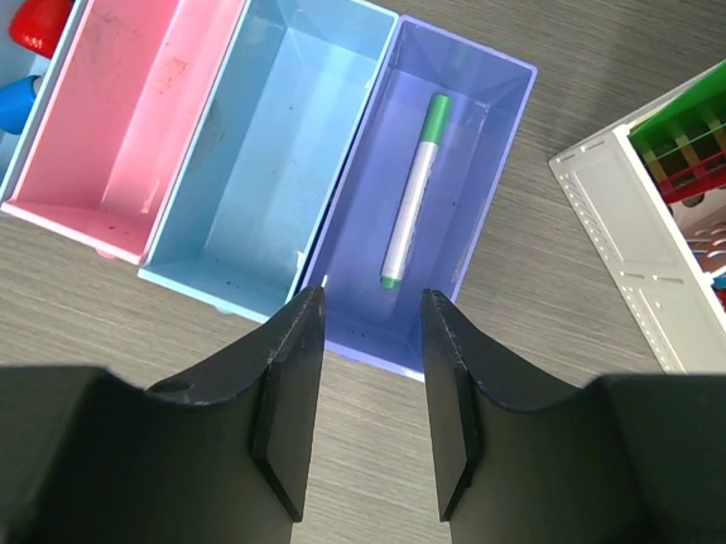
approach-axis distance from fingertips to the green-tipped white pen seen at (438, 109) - 17.3 centimetres
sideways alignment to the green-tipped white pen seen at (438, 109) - 3.7 centimetres to the right
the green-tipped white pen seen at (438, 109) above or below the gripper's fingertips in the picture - above
